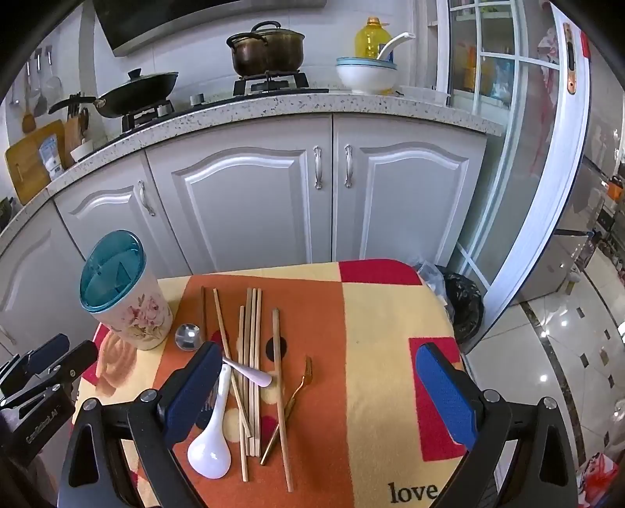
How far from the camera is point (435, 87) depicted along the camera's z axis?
26.48 inches

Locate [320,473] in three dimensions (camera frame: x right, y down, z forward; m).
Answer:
(0.006, 0.202, 0.187)

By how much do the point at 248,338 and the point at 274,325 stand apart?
0.128ft

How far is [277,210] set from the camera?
1.924 feet

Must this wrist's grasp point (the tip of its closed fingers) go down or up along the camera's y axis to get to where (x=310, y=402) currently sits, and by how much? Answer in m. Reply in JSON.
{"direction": "down", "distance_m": 0.105}

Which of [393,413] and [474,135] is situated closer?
[393,413]

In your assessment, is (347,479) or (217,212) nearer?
(347,479)

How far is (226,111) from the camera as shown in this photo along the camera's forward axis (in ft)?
1.221

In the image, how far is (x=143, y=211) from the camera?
517 millimetres

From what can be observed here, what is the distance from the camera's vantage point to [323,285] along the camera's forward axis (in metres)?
0.367

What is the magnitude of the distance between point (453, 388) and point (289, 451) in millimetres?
211

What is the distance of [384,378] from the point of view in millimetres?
261

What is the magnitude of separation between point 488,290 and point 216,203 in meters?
0.834

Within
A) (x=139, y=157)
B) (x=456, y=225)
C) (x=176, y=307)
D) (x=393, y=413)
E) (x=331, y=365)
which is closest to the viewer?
(x=393, y=413)

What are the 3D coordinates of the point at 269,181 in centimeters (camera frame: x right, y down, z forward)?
(-10.5, -22.4, 52.6)

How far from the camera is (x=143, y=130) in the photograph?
1.160 feet

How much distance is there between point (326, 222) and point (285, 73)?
1.574ft

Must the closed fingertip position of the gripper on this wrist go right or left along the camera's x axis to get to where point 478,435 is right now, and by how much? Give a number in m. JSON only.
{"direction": "right", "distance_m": 0.049}

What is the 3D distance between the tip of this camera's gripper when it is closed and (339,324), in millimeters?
193

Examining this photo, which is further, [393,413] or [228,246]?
[228,246]

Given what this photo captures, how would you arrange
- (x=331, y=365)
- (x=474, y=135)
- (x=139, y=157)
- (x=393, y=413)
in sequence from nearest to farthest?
1. (x=393, y=413)
2. (x=331, y=365)
3. (x=139, y=157)
4. (x=474, y=135)

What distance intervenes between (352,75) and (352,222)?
389 millimetres

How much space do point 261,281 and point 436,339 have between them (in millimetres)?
276

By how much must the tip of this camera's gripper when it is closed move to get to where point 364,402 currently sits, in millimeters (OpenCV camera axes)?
(55, 105, 113)

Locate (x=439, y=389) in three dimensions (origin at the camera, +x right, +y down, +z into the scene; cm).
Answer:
(5.0, 4.5, 8.0)

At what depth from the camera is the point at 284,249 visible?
68.0cm

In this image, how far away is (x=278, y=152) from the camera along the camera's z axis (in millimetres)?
481
